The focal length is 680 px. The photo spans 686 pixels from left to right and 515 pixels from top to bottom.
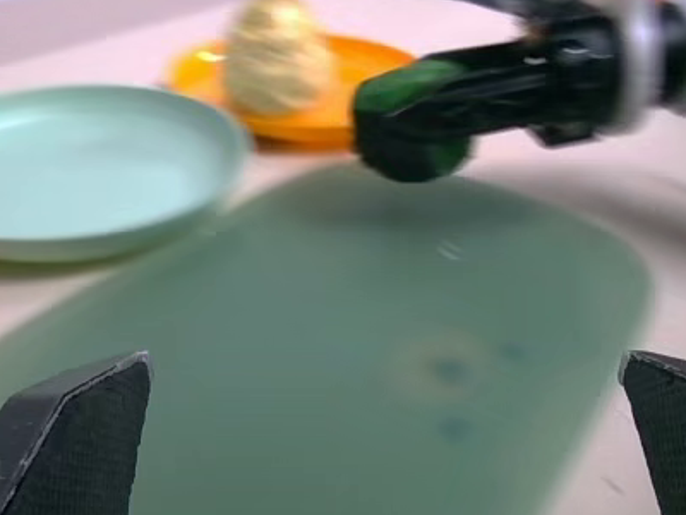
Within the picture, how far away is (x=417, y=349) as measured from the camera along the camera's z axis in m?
0.274

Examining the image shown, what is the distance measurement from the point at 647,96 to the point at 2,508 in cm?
32.6

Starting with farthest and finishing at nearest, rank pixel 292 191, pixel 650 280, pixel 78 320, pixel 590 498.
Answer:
1. pixel 292 191
2. pixel 650 280
3. pixel 78 320
4. pixel 590 498

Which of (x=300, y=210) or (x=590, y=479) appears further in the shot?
(x=300, y=210)

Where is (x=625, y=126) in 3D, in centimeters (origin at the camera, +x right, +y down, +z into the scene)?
(13.2, -6.1, 32.8)

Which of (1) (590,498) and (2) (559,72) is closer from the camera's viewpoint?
(1) (590,498)

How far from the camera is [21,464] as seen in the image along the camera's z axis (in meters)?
0.063

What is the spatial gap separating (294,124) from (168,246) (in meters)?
0.132

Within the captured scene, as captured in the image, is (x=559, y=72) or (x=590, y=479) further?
(x=559, y=72)

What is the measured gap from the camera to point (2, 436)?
67mm

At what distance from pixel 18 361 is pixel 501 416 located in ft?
0.601

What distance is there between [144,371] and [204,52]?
48.3 cm

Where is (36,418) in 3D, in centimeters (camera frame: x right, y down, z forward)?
(-3.2, 1.7, 6.9)

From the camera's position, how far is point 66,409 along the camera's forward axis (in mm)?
72

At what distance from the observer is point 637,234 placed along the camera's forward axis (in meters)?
0.369

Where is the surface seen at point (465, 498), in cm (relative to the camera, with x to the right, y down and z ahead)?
(3.9, 7.8, 21.4)

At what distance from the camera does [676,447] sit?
8.7 centimetres

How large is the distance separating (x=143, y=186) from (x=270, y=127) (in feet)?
0.296

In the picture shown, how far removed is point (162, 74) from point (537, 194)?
1.029 ft

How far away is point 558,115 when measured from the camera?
0.317 m

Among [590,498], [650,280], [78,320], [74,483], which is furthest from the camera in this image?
[650,280]

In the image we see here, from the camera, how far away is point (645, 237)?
1.206ft

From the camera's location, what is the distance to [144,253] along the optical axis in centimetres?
32.4
